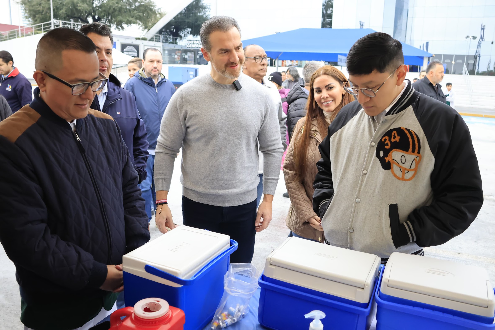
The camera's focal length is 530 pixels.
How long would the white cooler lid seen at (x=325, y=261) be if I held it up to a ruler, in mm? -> 305 millimetres.
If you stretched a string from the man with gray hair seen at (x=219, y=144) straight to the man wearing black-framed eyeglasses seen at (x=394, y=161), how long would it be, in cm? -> 76.4 centimetres.
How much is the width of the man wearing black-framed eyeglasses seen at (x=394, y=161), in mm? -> 531 millimetres.
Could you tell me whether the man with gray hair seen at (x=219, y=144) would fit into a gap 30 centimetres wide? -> No.
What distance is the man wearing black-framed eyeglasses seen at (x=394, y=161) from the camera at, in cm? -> 176.2 centimetres.
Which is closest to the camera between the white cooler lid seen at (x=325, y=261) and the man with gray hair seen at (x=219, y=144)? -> The white cooler lid.
